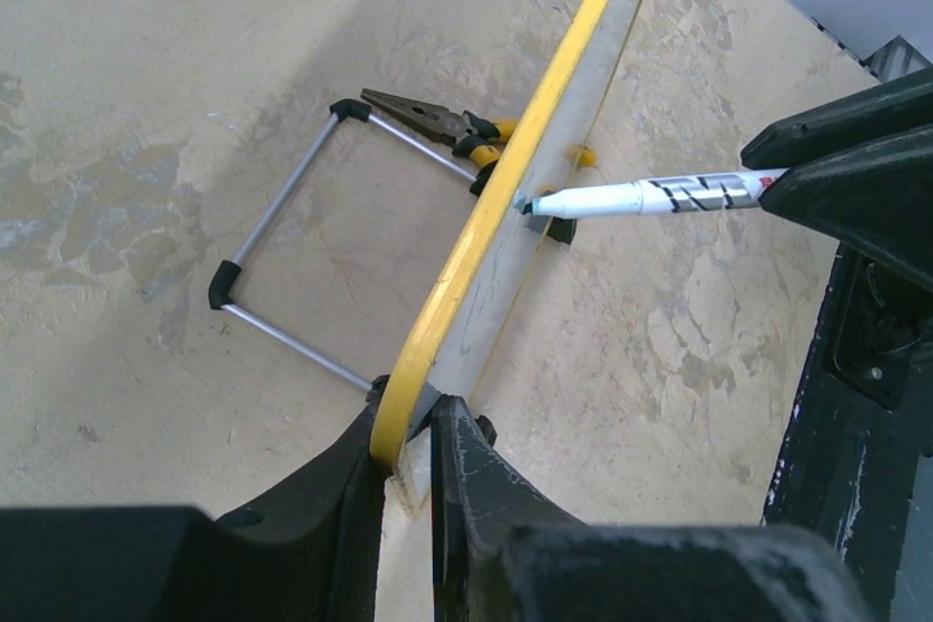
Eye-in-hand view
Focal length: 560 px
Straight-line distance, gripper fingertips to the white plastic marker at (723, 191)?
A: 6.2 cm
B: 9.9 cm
B
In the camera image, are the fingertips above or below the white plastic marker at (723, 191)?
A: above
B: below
B
